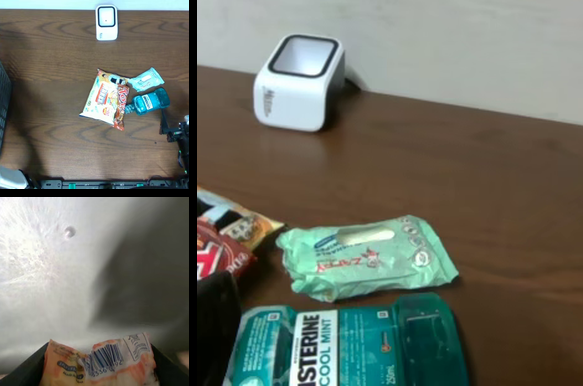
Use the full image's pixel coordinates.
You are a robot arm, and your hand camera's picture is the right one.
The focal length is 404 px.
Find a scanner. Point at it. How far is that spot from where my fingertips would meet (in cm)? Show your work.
Where the fingertips would meet: at (434, 308), depth ≈ 9.5 cm
Scanner: at (300, 81), depth ≈ 46.1 cm
Ahead = object depth - fingertip depth = 46.1 - 9.5 = 36.6 cm
Right of the fingertips ≈ -15.4 cm
Down from the fingertips ≈ -12.6 cm
Total distance = √(ahead² + right² + down²) = √(36.6² + (-15.4)² + (-12.6)²) = 41.7 cm
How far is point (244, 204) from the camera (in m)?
0.362
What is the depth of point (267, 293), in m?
0.284
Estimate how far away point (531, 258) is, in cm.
34.3
